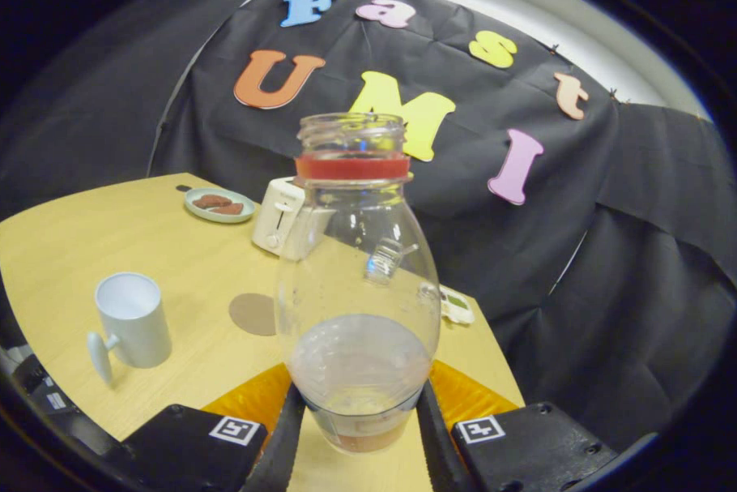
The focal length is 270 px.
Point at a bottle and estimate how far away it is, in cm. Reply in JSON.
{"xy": [355, 287], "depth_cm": 8.1}
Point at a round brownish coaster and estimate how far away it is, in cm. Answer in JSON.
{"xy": [251, 310], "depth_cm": 39.4}
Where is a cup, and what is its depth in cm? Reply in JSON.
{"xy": [151, 348], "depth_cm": 22.1}
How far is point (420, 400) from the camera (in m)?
0.11
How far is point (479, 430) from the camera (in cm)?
6.4
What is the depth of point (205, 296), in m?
0.38
